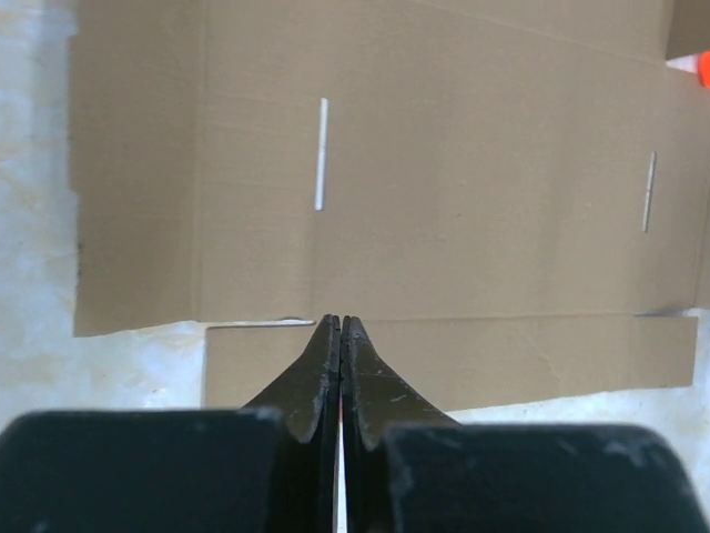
Input: What's farther from the viewpoint: the surface at 369,312 or the surface at 565,349?
Output: the surface at 565,349
Input: Nearer to camera: the surface at 236,121, or the surface at 28,192?
Output: the surface at 28,192
Input: Camera distance of the surface at 149,342? A rough figure will do.
Output: 23 cm
Input: Depth reading at the surface at 240,110? A rough figure will do.
Output: 24 cm
